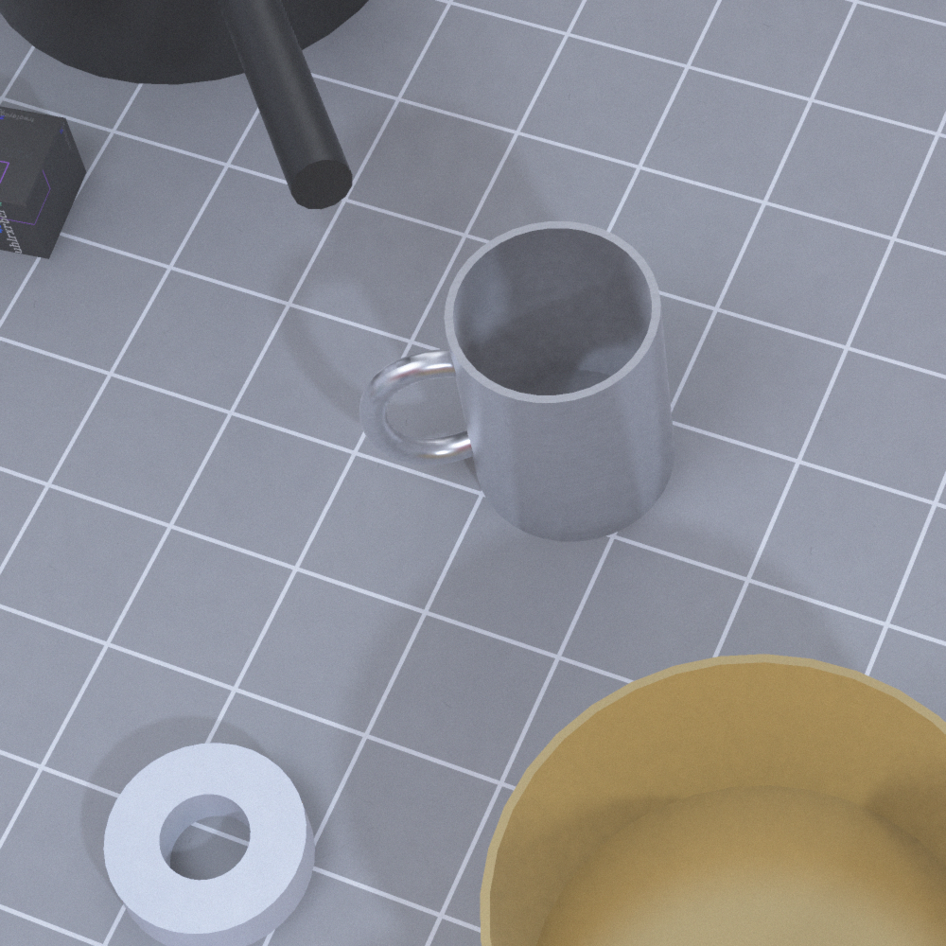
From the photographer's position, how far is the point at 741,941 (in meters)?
0.964

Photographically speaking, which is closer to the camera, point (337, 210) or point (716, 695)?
point (716, 695)

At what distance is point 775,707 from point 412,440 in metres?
0.182

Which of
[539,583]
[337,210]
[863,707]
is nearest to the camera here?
[863,707]

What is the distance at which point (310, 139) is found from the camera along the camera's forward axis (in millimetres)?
978

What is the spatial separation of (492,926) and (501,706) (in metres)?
0.148

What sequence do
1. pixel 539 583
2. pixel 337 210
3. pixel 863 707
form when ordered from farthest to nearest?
pixel 337 210
pixel 539 583
pixel 863 707

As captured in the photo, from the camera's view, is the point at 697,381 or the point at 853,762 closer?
the point at 853,762

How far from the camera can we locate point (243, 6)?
1031 millimetres

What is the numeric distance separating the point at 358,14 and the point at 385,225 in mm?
109

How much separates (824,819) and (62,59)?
46.0 cm

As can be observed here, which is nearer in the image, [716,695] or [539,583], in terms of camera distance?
[716,695]

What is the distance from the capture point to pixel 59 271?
1.139 metres

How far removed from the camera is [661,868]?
98.0 cm

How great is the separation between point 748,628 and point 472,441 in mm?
120

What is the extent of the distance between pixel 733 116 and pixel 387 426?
21.7 cm

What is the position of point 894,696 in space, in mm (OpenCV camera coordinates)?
(133, 71, 903)

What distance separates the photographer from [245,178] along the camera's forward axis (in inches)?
45.37

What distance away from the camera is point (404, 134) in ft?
3.788

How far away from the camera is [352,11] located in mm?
1186

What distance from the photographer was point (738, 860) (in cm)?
97.8

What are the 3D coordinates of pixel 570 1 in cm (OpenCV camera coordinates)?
(4.0, -19.4, 117.9)

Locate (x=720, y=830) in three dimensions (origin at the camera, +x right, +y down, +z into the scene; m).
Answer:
(0.085, 0.123, 0.985)
